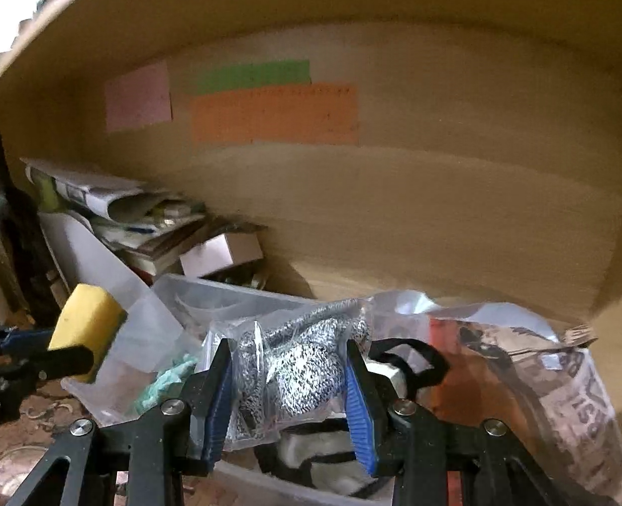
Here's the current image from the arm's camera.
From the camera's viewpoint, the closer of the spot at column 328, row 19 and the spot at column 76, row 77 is the spot at column 328, row 19.
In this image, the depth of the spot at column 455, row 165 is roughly 26.8 cm.
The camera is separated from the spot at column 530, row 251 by 26.9 cm.
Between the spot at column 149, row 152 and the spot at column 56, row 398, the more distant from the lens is the spot at column 149, row 152.
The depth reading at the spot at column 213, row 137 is 34.1 cm.
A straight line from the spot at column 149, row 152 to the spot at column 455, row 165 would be 38.6 cm long.
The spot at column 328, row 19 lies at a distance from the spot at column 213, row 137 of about 19.1 cm.
